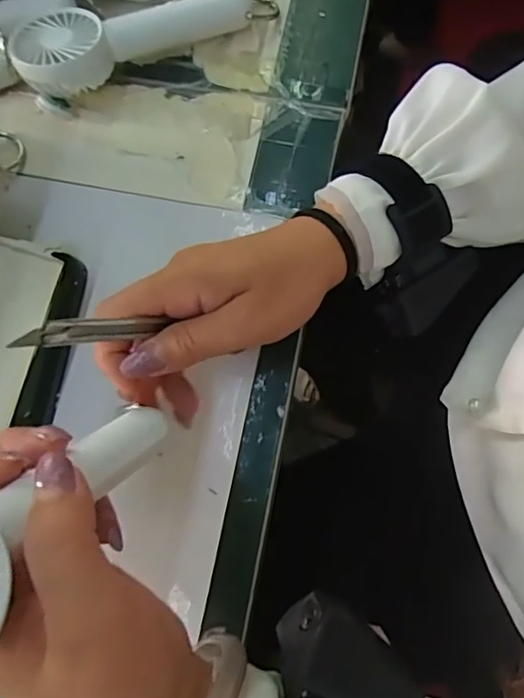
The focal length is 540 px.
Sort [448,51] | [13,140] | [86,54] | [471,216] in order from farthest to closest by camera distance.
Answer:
[448,51]
[13,140]
[86,54]
[471,216]

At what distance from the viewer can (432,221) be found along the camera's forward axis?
0.283 meters

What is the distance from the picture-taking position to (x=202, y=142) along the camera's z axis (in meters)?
0.340

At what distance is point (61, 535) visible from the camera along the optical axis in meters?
0.194

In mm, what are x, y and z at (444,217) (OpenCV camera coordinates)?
(103, -75, 285)

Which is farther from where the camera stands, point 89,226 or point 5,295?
point 89,226

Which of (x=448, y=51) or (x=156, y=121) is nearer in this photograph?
(x=156, y=121)

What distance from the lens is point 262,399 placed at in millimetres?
318

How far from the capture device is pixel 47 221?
35.2 centimetres

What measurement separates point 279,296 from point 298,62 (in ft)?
0.622

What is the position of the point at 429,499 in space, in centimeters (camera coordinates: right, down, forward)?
(13.1, 11.4, 42.0)

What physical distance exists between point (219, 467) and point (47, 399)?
0.343 ft

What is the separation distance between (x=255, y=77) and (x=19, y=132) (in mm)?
158

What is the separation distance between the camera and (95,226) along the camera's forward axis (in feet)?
1.140

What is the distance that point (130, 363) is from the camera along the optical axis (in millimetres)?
257

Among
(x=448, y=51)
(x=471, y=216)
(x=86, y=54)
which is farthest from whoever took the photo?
(x=448, y=51)

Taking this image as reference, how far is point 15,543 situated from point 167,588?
131 millimetres

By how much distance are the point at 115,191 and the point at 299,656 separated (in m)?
0.274

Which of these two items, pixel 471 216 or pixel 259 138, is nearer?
pixel 471 216

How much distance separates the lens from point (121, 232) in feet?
1.130

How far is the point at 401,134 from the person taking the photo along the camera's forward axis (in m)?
0.283

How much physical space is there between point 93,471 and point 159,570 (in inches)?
3.95

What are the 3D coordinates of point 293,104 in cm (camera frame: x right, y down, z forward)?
(2.1, -16.1, 33.6)
